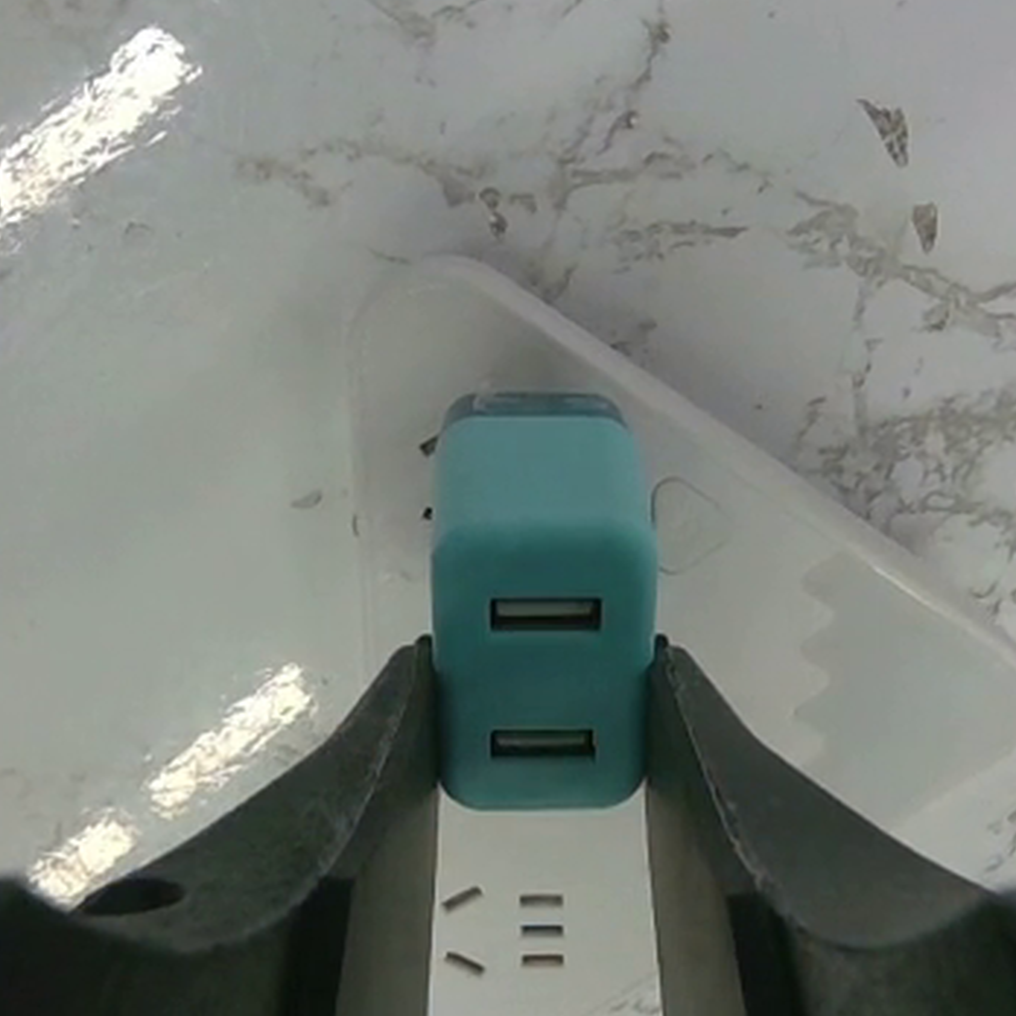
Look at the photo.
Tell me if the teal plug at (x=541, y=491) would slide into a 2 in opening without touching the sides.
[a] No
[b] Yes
[b] Yes
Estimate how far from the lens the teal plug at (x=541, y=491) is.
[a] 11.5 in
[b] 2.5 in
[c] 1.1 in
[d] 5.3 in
[d] 5.3 in
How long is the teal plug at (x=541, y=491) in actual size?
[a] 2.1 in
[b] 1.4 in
[a] 2.1 in
